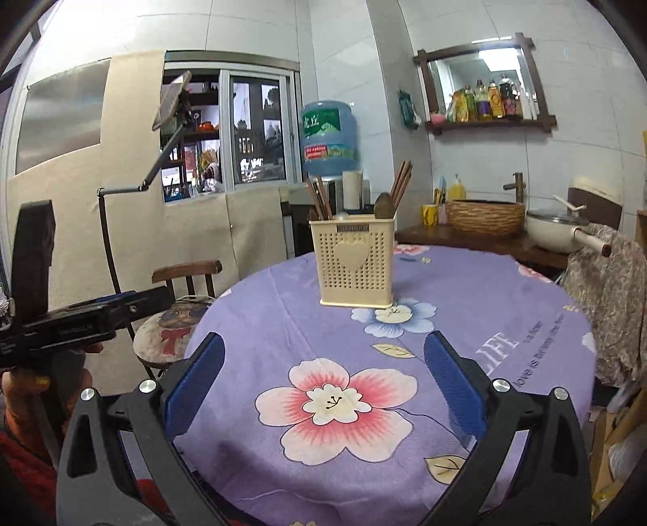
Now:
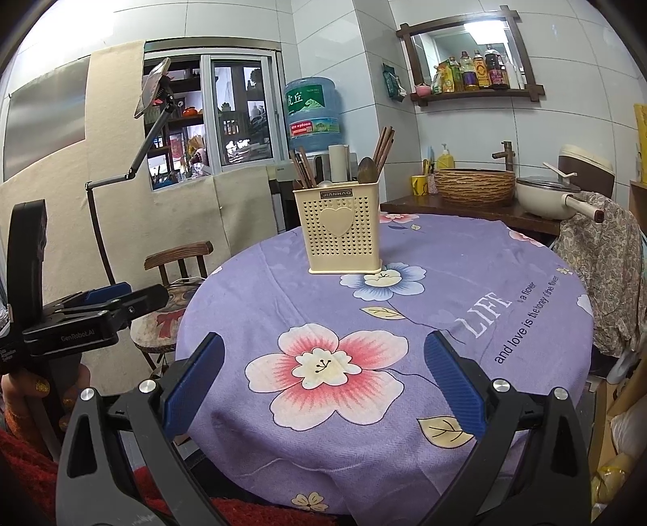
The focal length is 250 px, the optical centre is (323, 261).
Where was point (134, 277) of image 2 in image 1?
[140, 287]
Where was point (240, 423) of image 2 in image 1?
[250, 455]
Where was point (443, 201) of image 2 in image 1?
[453, 232]
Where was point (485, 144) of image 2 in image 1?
[496, 175]
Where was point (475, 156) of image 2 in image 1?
[487, 187]
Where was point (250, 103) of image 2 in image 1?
[266, 122]
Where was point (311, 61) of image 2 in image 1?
[328, 83]
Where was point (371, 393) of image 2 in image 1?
[380, 432]
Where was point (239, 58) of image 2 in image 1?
[257, 76]
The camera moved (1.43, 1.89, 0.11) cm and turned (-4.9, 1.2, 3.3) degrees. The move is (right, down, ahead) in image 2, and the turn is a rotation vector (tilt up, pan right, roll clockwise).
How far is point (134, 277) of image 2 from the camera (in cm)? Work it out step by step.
In image 1: (140, 287)
Lens distortion: too large to triangulate
Estimated depth ≈ 88.6 cm
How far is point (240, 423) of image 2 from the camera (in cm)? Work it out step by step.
In image 1: (250, 455)
Lens distortion: too large to triangulate
Estimated depth ≈ 18.2 cm
